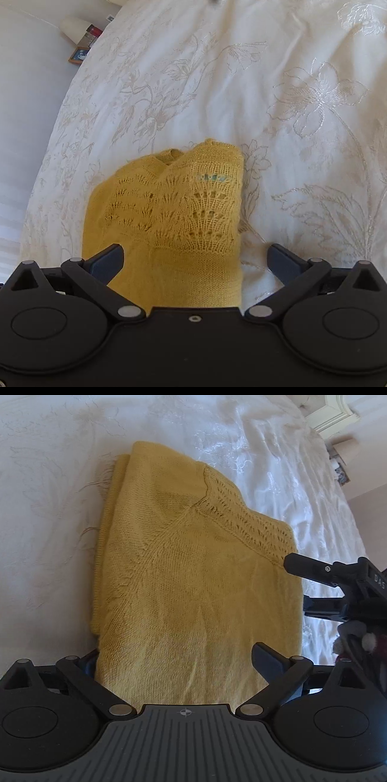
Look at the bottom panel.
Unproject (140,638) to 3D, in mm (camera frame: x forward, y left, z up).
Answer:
(122, 30, -29)

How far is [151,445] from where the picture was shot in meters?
0.16

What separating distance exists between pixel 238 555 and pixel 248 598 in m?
0.04

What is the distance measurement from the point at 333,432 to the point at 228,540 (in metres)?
1.92

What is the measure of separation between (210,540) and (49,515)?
0.12m

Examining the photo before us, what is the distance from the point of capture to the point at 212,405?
0.30m

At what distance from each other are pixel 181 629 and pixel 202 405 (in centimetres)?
35.5

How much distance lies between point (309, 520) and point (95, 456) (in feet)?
1.37

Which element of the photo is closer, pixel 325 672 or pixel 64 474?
pixel 325 672

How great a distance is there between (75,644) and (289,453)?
27.72 inches

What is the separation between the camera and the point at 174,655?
13.6cm

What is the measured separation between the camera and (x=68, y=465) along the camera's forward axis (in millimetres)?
126

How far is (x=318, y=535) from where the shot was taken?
0.42 m

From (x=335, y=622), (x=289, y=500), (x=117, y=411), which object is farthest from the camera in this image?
(x=335, y=622)

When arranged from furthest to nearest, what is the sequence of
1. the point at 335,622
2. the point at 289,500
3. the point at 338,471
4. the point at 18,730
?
the point at 338,471 > the point at 335,622 > the point at 289,500 > the point at 18,730

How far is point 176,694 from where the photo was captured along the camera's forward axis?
0.435ft

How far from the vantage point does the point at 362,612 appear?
0.18 m

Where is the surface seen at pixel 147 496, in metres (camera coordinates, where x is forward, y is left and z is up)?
(0.150, 0.033, 0.068)

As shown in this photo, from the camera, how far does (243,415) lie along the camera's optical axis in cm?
39.4

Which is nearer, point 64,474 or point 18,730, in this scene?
point 18,730

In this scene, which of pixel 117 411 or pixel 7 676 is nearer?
pixel 7 676

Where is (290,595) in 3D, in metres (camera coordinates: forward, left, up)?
(0.209, -0.098, -0.006)

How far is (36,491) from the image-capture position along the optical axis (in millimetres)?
109
